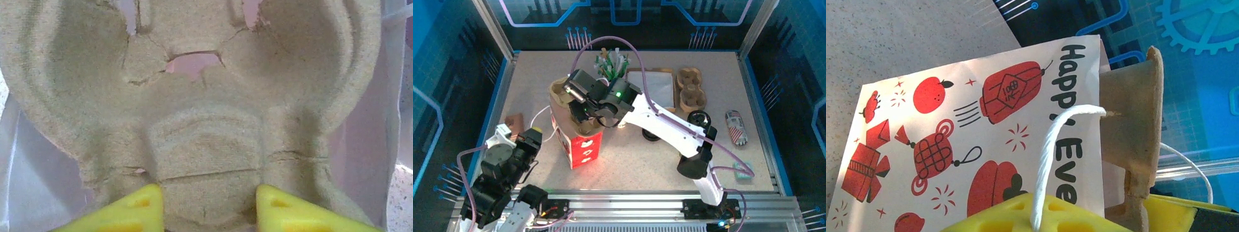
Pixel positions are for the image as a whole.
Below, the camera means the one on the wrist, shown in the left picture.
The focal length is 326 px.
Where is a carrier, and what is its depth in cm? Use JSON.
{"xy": [182, 6], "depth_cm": 12.1}
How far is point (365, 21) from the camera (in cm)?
8.4
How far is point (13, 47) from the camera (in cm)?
7.9
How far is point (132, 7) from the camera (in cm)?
11.8
